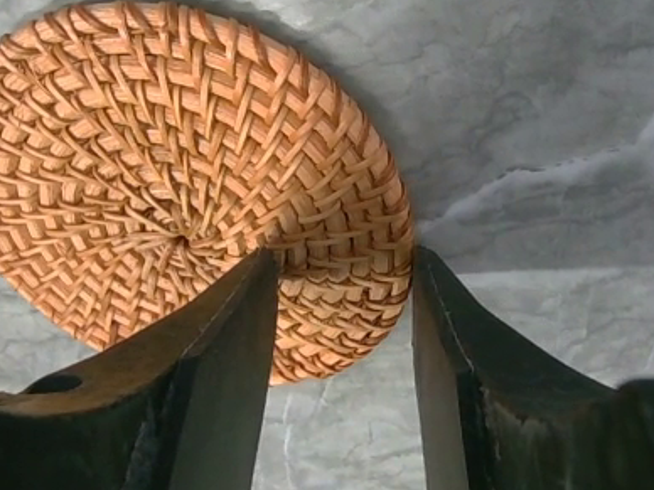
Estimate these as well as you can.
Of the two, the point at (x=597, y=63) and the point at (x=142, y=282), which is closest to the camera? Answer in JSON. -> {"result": "point at (x=597, y=63)"}
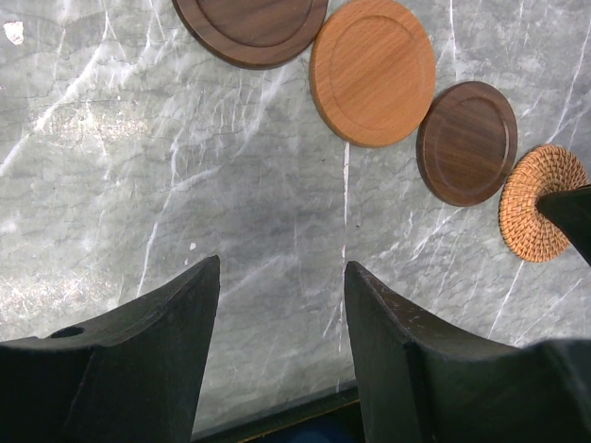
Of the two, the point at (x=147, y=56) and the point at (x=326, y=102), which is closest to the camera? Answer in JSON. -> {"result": "point at (x=147, y=56)"}
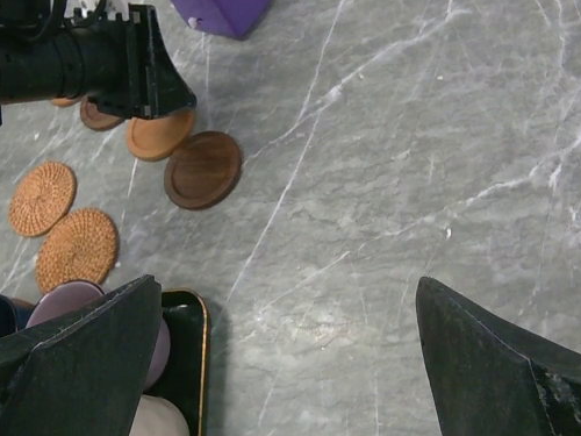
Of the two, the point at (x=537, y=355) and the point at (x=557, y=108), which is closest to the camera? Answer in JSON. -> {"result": "point at (x=537, y=355)"}
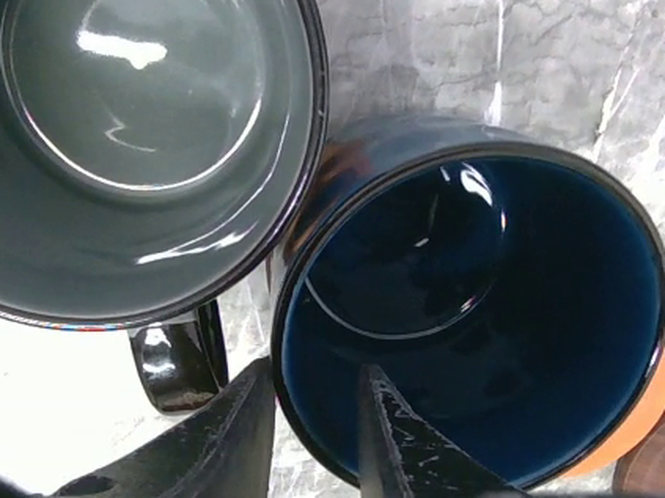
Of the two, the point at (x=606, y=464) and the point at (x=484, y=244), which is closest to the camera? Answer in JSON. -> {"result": "point at (x=484, y=244)"}
